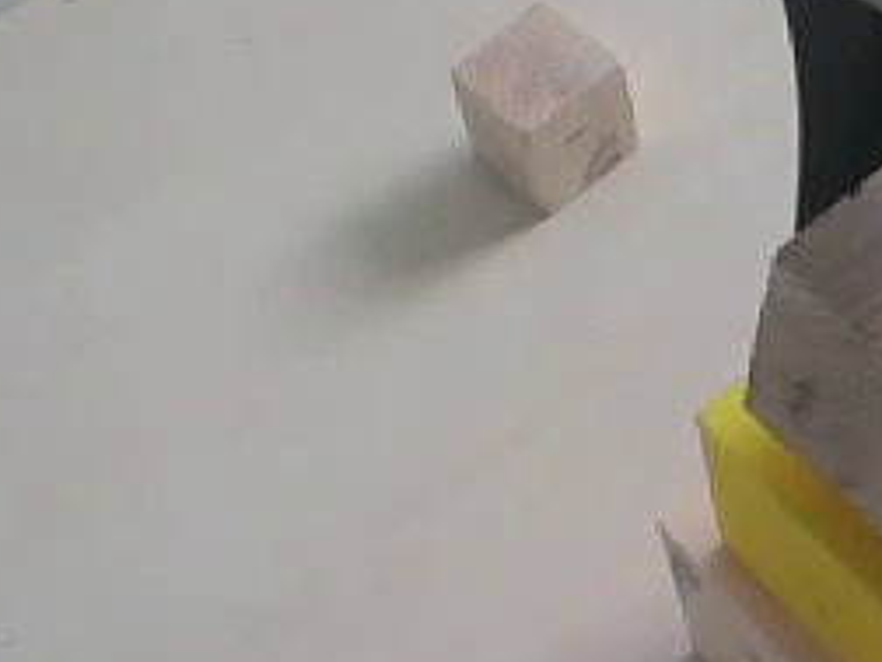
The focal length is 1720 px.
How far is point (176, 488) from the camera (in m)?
0.519
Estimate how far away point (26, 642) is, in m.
0.502
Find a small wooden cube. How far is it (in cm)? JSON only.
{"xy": [547, 110], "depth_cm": 51.2}
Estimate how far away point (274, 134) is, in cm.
58.2
